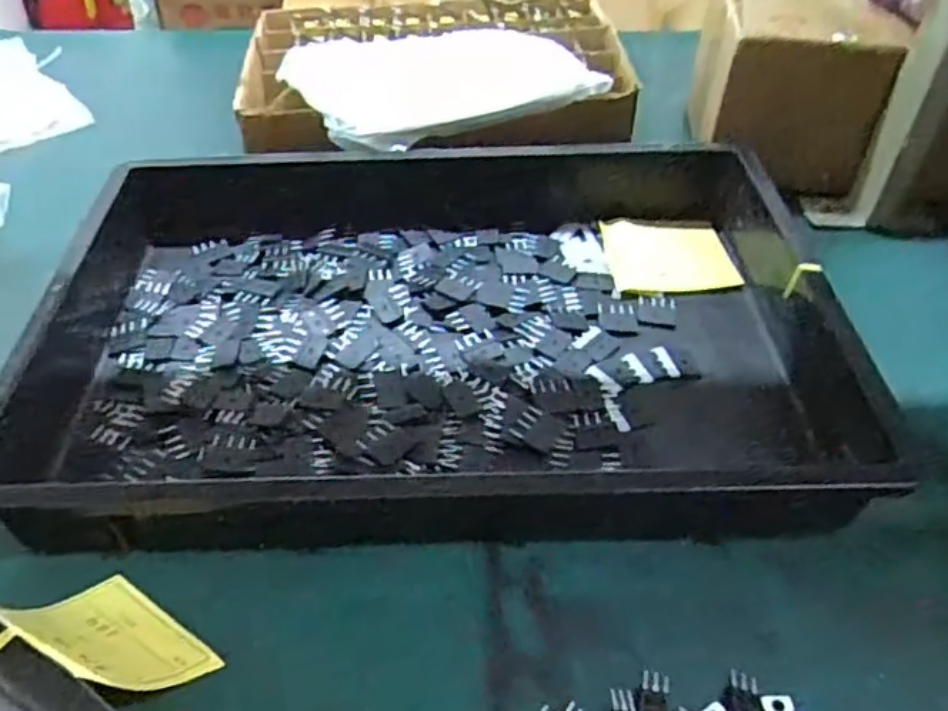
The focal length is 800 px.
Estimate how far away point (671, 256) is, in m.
0.684
